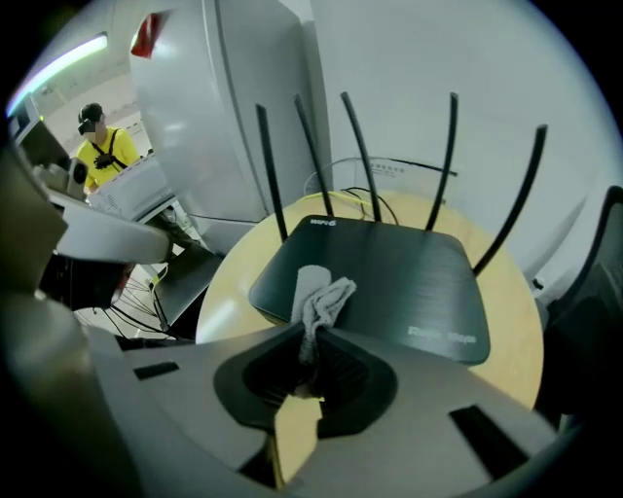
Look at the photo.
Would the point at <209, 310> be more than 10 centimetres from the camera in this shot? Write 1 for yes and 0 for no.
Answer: 1
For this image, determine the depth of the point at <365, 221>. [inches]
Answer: 8.5 inches.
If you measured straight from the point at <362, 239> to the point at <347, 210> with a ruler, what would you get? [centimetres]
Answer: 16.2 centimetres.
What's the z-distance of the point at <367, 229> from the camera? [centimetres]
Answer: 20.2 centimetres.
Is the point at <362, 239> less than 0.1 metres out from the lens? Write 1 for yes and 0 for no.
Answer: 0
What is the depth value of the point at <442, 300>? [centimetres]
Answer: 11.0 centimetres.
